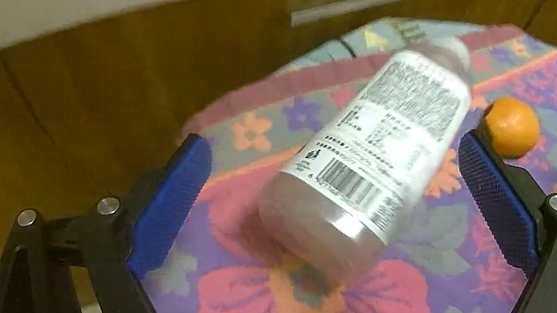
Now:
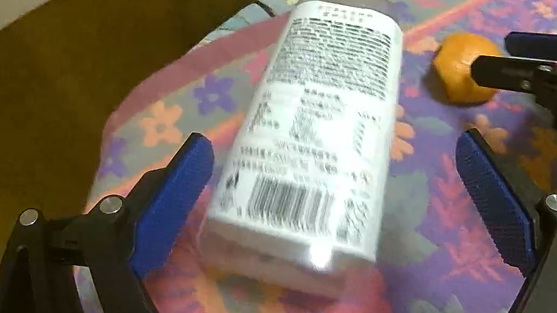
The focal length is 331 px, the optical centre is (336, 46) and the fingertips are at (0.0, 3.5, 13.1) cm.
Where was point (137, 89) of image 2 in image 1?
[227, 97]
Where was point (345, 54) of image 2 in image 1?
[424, 100]
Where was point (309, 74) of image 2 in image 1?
[394, 104]
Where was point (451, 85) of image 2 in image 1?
[495, 139]
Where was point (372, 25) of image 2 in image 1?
[450, 86]
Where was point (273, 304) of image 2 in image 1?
[335, 295]
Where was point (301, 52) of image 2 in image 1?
[393, 87]
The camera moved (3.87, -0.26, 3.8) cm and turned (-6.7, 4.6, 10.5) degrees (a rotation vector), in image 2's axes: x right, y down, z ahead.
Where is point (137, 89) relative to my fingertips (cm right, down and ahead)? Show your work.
In image 1: (227, 97)
Lens distortion: too large to triangulate
Depth ≈ 18.4 cm
Right of the camera ≈ -12.8 cm
Down from the camera ≈ 2.8 cm
Offset = (right, down, depth) - fingertips = (-12.8, 2.8, 18.4) - (0.0, 3.5, 13.1) = (-12.8, -0.7, 5.3) cm
Is that point where the fingertips would close? no
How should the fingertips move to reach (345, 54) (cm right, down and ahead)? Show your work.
In image 1: (424, 100)
Lens distortion: too large to triangulate
Depth ≈ 14.1 cm
Right of the camera = (x - centre x) · depth / focal length = (345 - 336) · 14.1 / 331 = 0.4 cm
Down from the camera = (y - centre y) · depth / focal length = (54 - 46) · 14.1 / 331 = 0.3 cm
Offset = (right, down, depth) - fingertips = (0.4, 0.3, 14.1) - (0.0, 3.5, 13.1) = (0.4, -3.2, 1.0) cm
Is that point where the fingertips would close? no
